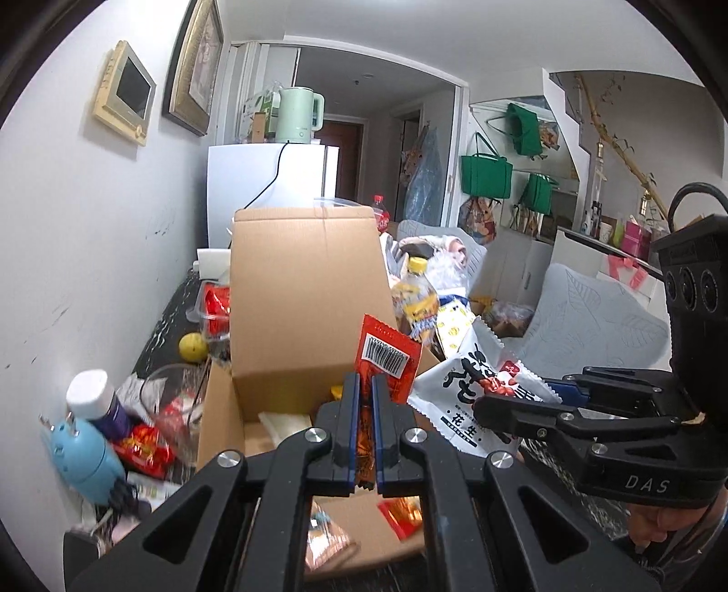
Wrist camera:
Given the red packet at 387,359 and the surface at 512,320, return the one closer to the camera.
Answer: the red packet at 387,359
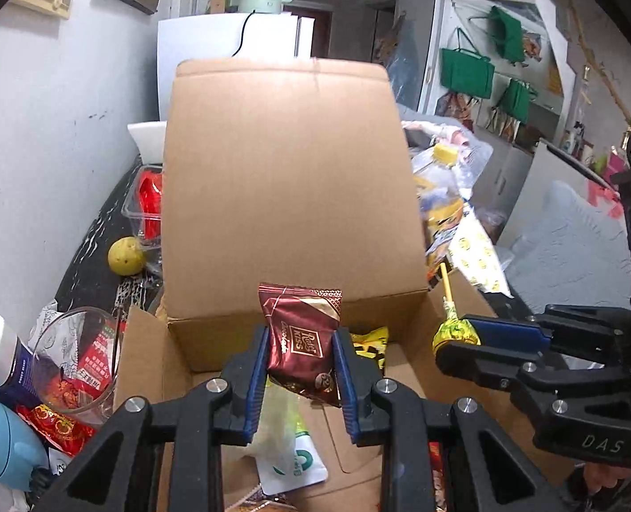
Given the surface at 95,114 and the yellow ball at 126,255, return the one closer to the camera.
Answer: the yellow ball at 126,255
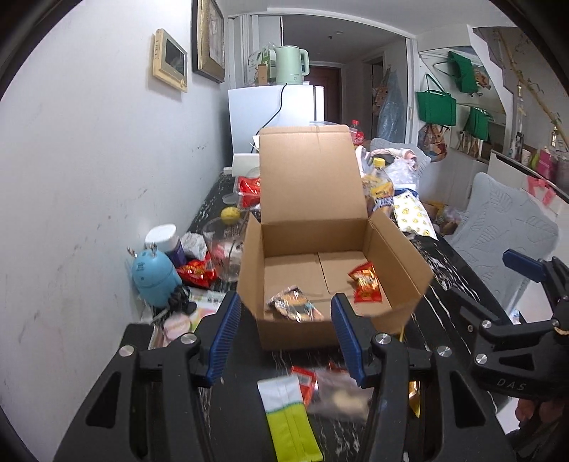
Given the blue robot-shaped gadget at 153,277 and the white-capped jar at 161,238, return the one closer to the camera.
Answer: the blue robot-shaped gadget
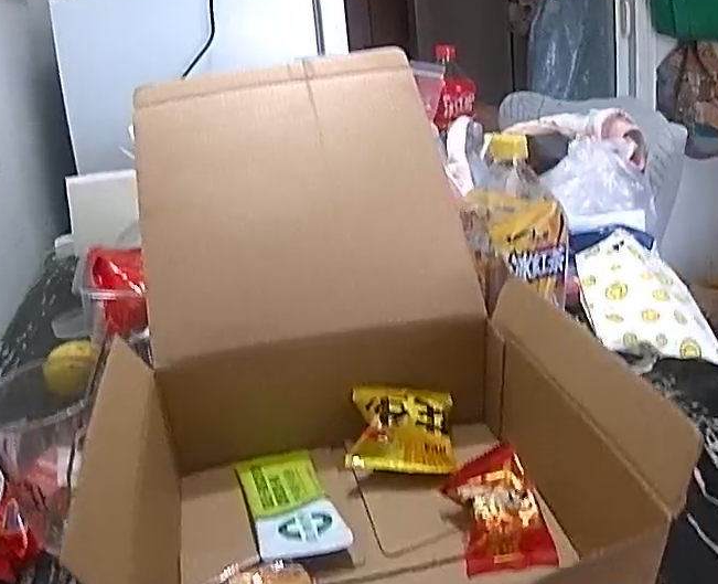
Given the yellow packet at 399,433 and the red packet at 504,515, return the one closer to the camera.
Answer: the red packet
